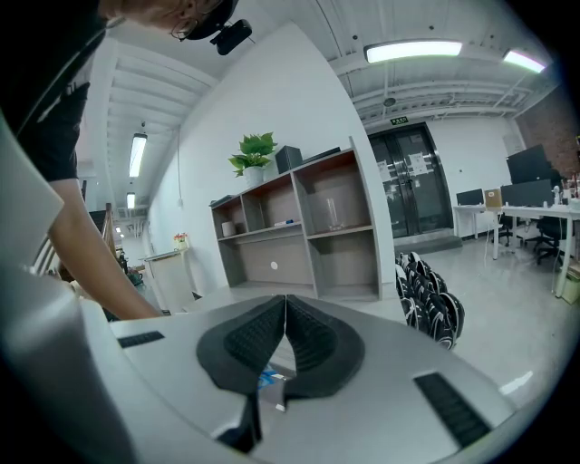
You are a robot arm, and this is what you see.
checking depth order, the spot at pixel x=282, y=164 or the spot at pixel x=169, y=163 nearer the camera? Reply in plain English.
That's the spot at pixel x=282, y=164.

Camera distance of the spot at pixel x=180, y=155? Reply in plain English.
141.1 cm or so.

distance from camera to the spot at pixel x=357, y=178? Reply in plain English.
The depth is 51.9 cm.

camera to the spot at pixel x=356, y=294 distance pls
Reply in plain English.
About 50.2 cm.

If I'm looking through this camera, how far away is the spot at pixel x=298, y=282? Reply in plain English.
Depth: 73.7 cm.

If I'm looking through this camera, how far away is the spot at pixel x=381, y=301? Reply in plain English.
Maybe 40.5 cm.

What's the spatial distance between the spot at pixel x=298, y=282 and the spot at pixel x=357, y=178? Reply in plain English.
About 60.1 cm.

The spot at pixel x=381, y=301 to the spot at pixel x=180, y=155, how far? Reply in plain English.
Best guess: 238.1 cm.

